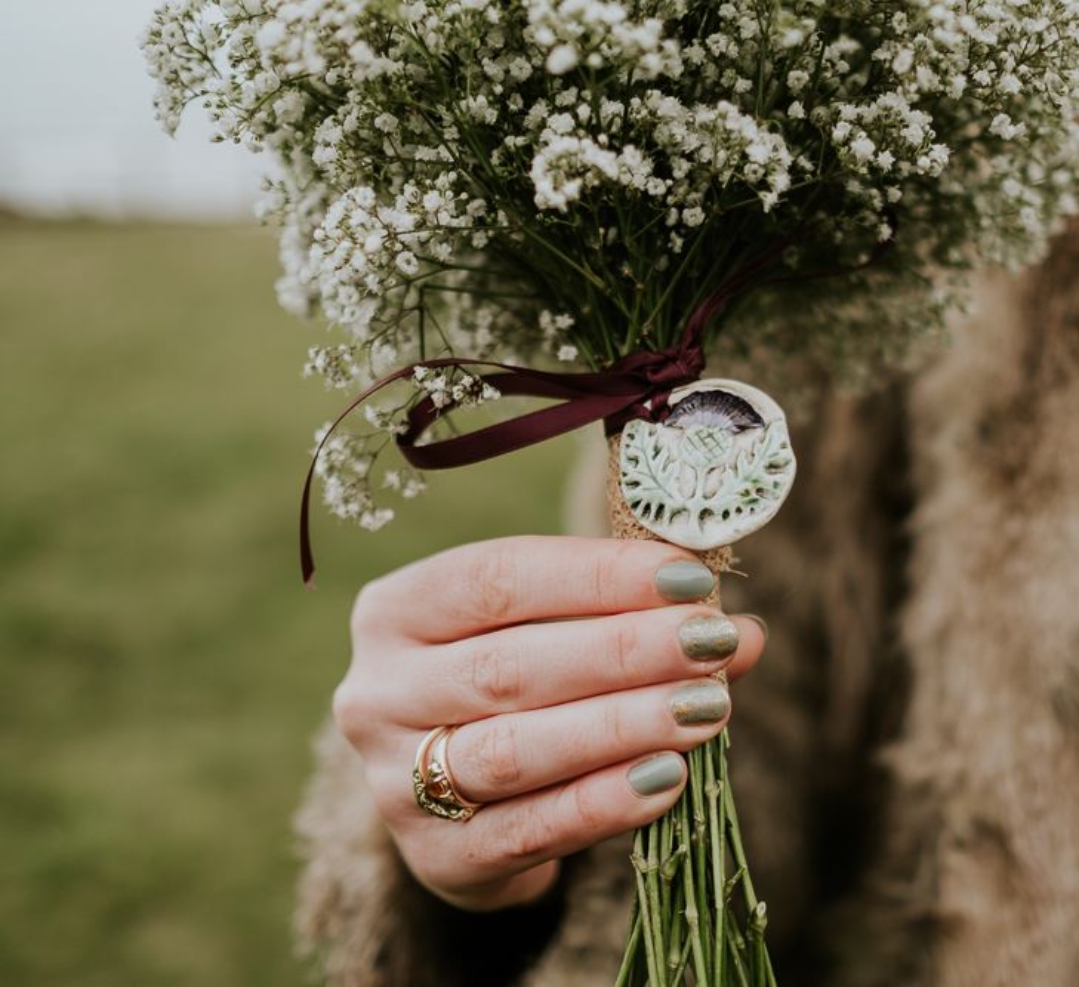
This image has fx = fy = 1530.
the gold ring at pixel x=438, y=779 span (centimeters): 2.0
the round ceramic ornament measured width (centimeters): 3.8
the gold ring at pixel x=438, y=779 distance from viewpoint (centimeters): 35.2
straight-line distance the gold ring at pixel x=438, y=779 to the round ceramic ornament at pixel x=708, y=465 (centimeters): 9.7
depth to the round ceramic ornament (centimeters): 32.5
